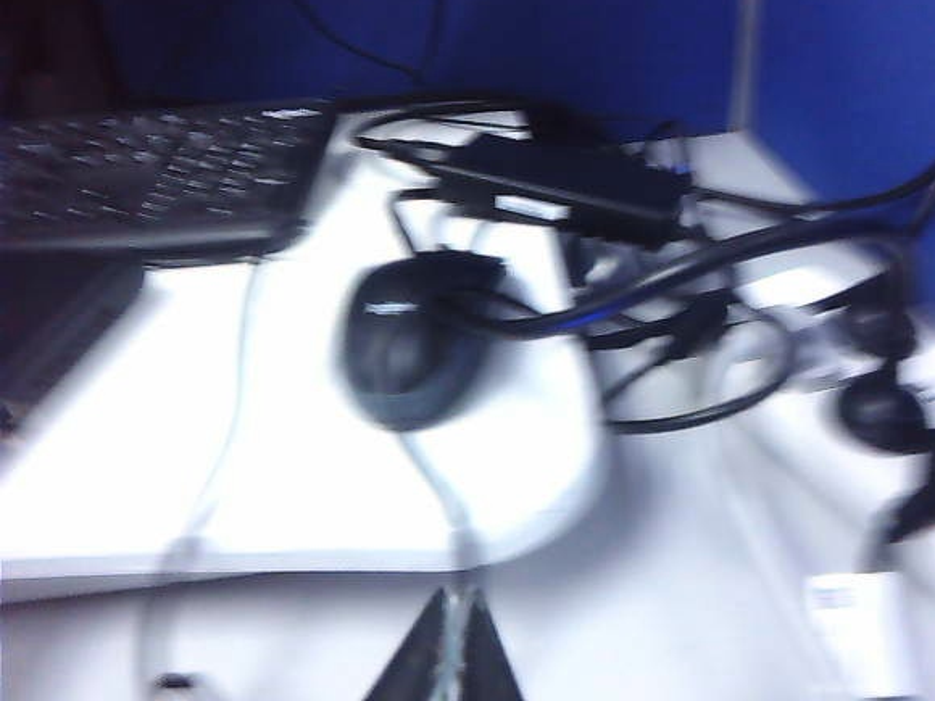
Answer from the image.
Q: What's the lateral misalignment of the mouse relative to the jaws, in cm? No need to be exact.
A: 3 cm to the left
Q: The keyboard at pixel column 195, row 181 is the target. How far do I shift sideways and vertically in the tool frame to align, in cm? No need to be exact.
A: 18 cm to the left; 7 cm down
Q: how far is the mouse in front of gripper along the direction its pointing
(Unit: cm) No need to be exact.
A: 14 cm
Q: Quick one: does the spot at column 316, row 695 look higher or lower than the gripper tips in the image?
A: lower
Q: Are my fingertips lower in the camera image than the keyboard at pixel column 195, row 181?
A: yes
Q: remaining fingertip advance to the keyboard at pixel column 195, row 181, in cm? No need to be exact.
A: 33 cm
